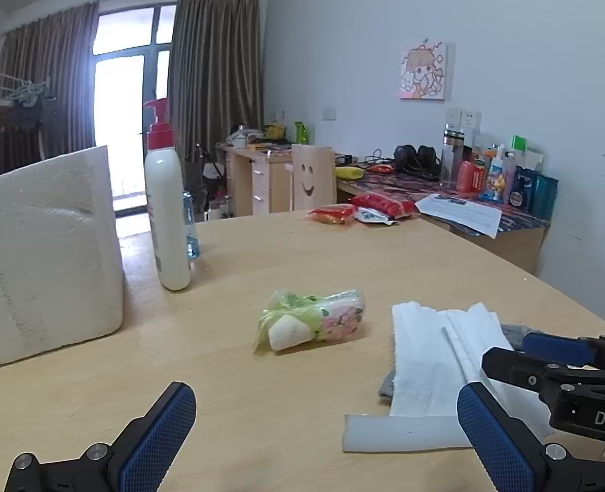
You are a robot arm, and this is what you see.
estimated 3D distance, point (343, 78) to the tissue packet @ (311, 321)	2015 mm
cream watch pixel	not found
